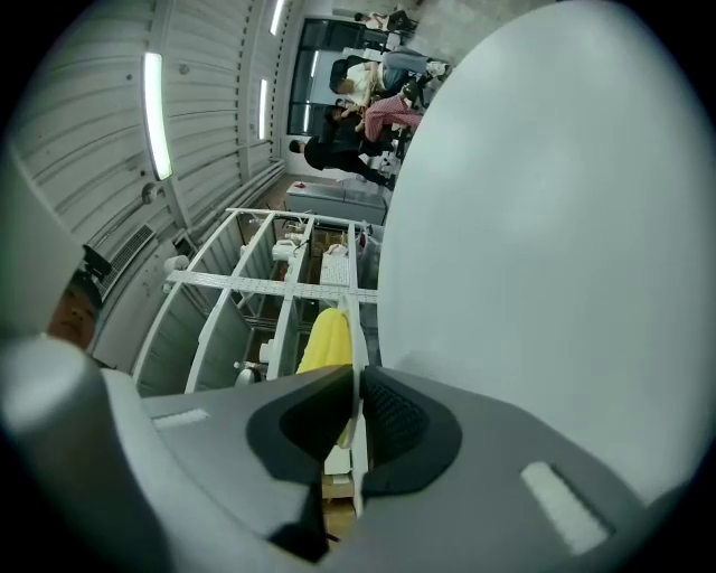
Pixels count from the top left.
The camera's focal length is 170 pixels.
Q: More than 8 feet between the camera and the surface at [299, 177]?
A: yes
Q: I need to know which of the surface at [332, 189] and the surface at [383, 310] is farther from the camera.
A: The surface at [332, 189], it's more distant.
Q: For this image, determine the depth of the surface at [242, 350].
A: About 3.7 feet.
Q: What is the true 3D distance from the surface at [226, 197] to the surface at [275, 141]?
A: I'd say 7.8 feet.
